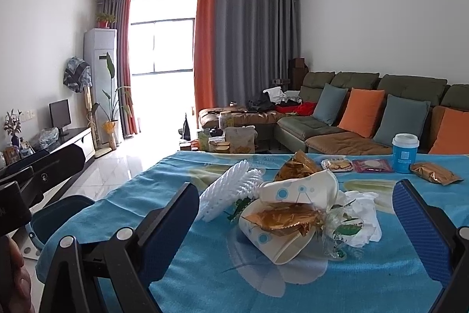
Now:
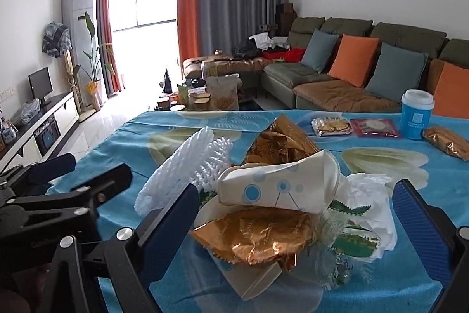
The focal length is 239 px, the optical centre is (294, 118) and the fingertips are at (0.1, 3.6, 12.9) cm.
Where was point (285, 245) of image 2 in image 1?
[303, 219]
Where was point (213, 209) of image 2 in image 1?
[256, 206]
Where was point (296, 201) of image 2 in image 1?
[310, 197]
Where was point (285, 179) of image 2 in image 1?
[303, 184]
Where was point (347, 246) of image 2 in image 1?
[343, 231]
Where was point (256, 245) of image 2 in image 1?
[284, 224]
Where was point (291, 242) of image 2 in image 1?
[306, 219]
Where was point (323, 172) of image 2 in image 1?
[326, 181]
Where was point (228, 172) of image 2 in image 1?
[265, 184]
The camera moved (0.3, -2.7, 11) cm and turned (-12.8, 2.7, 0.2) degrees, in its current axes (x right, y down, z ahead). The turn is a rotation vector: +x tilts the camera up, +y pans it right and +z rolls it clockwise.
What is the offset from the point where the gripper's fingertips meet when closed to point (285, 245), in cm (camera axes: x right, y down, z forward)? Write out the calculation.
Match in image 1: (303, 219)
Lens distortion: significant, but it mostly cancels in the depth
With the camera's turn undone = (303, 219) rotated by (12.8, -2.7, -0.2) degrees = (292, 161)
Parallax in y = 161 − 245 = -84 px
Pixels from centre = 161 − 118 = 43 px
Depth = (focal length × move down − pixels from centre × move ahead) ÷ parallax = (239 × (-2.7) − 43 × 11) ÷ (-84) = (-645.3 − 473) ÷ (-84) = -1118.3 ÷ (-84) = 13.3 cm
Right of the camera ≈ -0.6 cm
Down from the camera ≈ 7.8 cm
From the fingertips = (right, down, depth) − fingertips = (-0.6, 7.8, 13.3) − (0.1, 3.6, 12.9) = (-0.7, 4.2, 0.4) cm
Is that point where the fingertips would close? no
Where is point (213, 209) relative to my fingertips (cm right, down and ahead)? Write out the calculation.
Match in image 1: (256, 206)
Lens distortion: significant, but it mostly cancels in the depth
With the camera's turn undone = (256, 206) rotated by (12.8, -2.7, -0.2) degrees = (247, 150)
Parallax in y = 150 − 209 = -59 px
Pixels from centre = 150 − 118 = 32 px
Depth = (focal length × move down − pixels from centre × move ahead) ÷ parallax = (239 × (-2.7) − 32 × 11) ÷ (-59) = (-645.3 − 352) ÷ (-59) = -997.3 ÷ (-59) = 16.9 cm
Right of the camera ≈ -6.3 cm
Down from the camera ≈ 7.0 cm
From the fingertips = (right, down, depth) − fingertips = (-6.3, 7.0, 16.9) − (0.1, 3.6, 12.9) = (-6.4, 3.4, 4.0) cm
Is that point where the fingertips would close? no
